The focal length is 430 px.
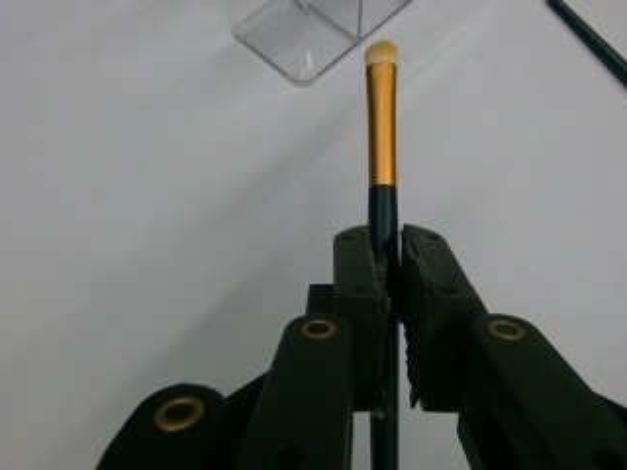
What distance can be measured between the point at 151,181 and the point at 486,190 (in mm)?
160

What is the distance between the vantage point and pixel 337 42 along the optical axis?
23.0 cm

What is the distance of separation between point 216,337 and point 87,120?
0.133m

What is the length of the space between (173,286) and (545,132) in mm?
194

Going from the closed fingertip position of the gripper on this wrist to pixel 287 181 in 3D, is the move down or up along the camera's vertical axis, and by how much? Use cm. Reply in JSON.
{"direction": "up", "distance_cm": 3.3}

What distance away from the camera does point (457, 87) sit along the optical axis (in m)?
0.218

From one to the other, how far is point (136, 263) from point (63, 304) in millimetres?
34

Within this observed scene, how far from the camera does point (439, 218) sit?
0.635ft

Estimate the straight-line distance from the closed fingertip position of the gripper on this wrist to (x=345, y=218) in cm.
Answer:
8.6

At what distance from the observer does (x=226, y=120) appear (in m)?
0.220

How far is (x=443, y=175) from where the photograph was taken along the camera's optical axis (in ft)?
0.659

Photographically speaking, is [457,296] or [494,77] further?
[494,77]

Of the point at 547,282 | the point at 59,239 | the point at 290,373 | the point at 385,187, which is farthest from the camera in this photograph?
the point at 59,239

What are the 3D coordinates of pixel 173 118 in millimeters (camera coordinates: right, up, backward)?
(-71, 59, -223)

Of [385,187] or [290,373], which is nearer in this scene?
[290,373]

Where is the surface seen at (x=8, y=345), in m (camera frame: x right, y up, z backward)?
(-0.126, -0.046, -0.187)

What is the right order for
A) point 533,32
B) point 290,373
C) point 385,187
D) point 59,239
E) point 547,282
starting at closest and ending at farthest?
point 290,373 < point 385,187 < point 547,282 < point 59,239 < point 533,32

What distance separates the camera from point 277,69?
0.229 metres

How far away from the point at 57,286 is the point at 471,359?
187 mm

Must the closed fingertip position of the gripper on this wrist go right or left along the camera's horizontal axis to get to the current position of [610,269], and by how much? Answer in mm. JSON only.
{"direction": "right", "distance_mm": 114}

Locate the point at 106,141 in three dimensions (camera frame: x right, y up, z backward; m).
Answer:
(-0.103, 0.047, -0.221)

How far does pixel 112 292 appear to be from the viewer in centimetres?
19.3

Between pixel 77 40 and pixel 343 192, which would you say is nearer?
pixel 343 192

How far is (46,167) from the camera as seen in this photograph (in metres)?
0.218

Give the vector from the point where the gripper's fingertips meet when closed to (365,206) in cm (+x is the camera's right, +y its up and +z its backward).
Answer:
(0.5, 2.1, -8.6)

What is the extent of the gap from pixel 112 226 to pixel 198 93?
81 millimetres

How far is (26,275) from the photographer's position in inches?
7.81
